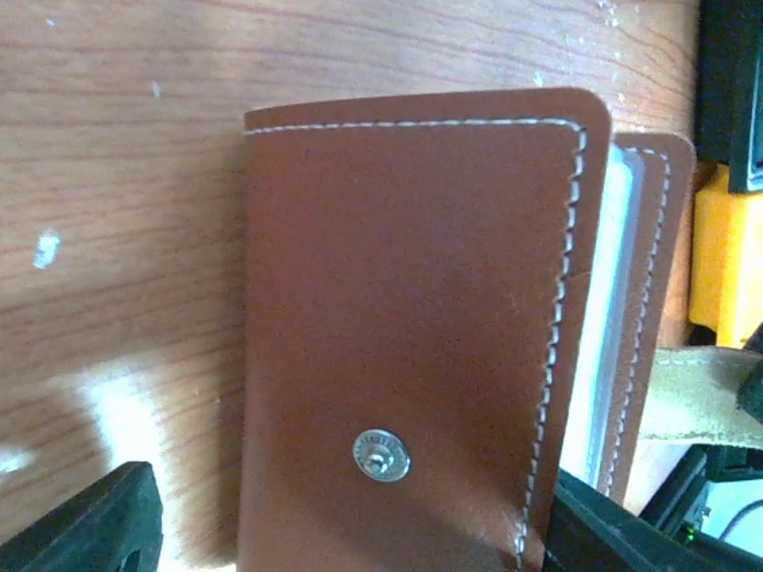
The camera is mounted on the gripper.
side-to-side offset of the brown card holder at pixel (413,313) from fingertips That's 1.2 centimetres right.
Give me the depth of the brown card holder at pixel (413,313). Depth: 8.0 centimetres.
